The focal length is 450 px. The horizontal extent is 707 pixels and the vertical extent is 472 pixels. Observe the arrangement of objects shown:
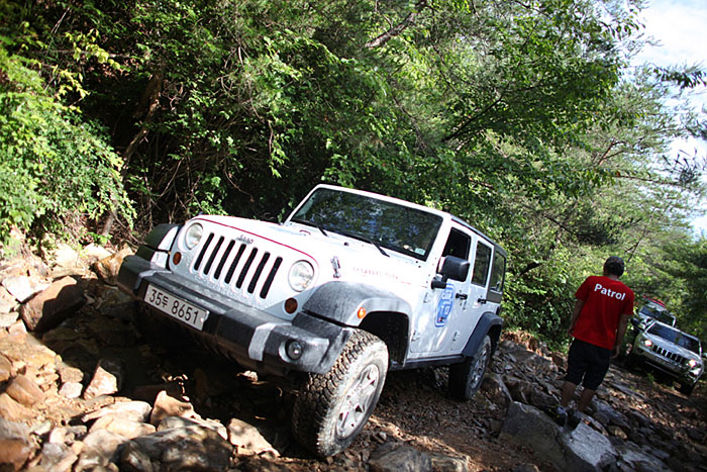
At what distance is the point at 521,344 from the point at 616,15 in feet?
21.9

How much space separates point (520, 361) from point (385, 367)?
18.7ft

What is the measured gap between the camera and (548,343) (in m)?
11.4

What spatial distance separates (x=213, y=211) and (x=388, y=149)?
2839mm

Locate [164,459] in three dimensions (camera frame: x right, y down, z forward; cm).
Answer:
(-100, 118, 239)

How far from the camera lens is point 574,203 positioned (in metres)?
13.2

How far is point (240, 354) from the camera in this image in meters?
2.58

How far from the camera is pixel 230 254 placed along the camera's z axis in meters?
3.06

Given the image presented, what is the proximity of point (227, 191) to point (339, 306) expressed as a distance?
5.17 m

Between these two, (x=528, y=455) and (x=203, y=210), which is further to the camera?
(x=203, y=210)

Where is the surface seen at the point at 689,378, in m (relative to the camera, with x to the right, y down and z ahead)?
(8.34, 3.54, 11.20)

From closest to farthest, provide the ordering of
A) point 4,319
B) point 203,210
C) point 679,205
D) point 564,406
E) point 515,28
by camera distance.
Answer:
point 4,319 < point 564,406 < point 203,210 < point 515,28 < point 679,205

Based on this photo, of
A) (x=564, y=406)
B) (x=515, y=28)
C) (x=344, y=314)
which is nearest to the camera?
(x=344, y=314)

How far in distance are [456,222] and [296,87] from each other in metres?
3.48

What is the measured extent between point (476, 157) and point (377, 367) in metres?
5.78

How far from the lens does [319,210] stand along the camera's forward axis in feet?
14.3

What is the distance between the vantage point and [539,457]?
162 inches

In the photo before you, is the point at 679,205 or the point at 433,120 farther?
the point at 679,205

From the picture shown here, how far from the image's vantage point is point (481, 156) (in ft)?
26.1

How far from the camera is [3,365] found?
9.66ft

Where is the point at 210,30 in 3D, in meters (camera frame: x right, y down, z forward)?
(-1.73, -2.48, 5.46)

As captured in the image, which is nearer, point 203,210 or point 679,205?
point 203,210

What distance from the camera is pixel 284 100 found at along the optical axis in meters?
5.59
